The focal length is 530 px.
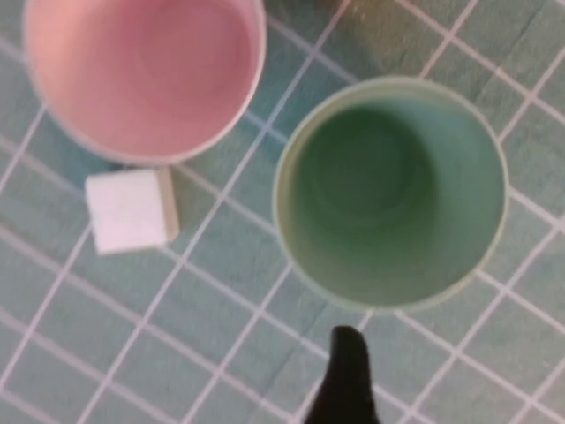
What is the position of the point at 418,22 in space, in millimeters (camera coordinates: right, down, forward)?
(67, -93, 252)

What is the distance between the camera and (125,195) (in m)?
0.256

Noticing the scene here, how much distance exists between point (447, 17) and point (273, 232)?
0.132 m

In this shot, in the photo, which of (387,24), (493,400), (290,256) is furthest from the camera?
(493,400)

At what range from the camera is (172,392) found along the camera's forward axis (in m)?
0.295

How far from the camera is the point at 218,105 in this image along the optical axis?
0.254 m

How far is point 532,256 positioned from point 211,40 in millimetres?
191

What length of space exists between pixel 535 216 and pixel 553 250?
2.0 cm

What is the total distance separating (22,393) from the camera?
30.0 centimetres

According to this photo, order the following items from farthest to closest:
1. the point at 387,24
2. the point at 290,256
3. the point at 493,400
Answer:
the point at 493,400, the point at 387,24, the point at 290,256

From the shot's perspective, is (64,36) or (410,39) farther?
(410,39)

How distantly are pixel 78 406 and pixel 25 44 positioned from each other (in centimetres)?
19.5

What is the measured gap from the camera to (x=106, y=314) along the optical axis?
28.8cm

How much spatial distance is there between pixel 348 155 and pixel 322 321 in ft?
0.291

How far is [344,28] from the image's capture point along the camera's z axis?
25.5 cm

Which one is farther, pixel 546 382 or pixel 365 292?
pixel 546 382

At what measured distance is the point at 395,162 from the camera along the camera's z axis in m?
0.263

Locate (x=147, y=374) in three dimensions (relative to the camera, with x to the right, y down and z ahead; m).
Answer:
(-0.070, 0.085, 0.294)

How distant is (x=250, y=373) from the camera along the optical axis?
0.955 feet

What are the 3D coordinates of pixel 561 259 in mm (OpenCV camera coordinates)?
(143, 20, 270)

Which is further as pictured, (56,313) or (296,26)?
(56,313)

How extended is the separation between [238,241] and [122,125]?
0.089 m

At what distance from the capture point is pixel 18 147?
10.81 inches
